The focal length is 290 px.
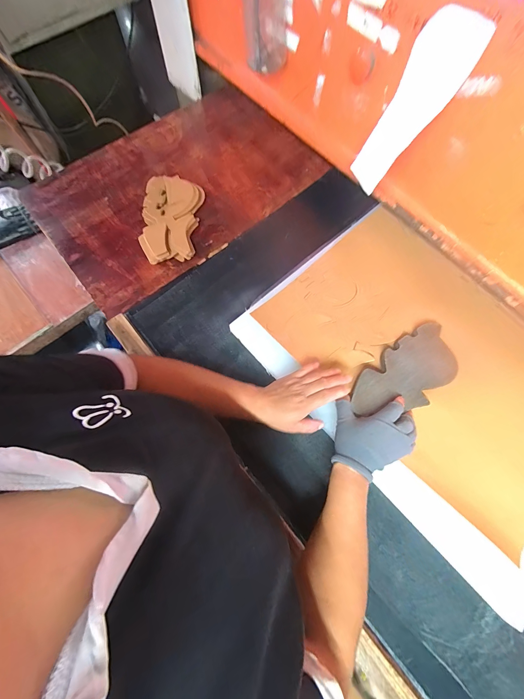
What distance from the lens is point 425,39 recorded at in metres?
0.363

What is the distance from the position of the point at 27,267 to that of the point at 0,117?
1.369 meters

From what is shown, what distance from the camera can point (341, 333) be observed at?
50.9 cm

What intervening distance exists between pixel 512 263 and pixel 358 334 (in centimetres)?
25.8

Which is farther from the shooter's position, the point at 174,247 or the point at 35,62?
the point at 35,62

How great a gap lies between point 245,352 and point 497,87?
490 millimetres

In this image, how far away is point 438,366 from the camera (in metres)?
0.465

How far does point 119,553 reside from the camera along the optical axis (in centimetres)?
17.6

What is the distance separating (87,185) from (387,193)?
0.653 meters

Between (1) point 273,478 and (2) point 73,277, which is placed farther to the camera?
(2) point 73,277

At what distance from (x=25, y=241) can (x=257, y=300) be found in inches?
32.38

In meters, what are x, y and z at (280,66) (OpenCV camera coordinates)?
(0.036, -0.544, 0.550)

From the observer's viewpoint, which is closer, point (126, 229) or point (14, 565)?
point (14, 565)

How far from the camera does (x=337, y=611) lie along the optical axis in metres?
0.292

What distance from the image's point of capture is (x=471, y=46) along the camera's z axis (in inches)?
13.41

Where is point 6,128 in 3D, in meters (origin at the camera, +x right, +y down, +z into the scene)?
(-1.408, -1.214, 1.578)

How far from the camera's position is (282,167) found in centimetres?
68.6

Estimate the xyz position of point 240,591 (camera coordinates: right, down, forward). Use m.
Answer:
(-0.015, 0.170, 0.201)

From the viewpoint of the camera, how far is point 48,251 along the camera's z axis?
873 mm

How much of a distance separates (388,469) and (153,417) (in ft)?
1.301

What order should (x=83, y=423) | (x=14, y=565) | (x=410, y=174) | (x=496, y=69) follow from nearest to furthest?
(x=14, y=565) < (x=83, y=423) < (x=496, y=69) < (x=410, y=174)

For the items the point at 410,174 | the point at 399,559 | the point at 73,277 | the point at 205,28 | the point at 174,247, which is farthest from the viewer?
the point at 73,277

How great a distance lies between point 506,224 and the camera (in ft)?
1.410
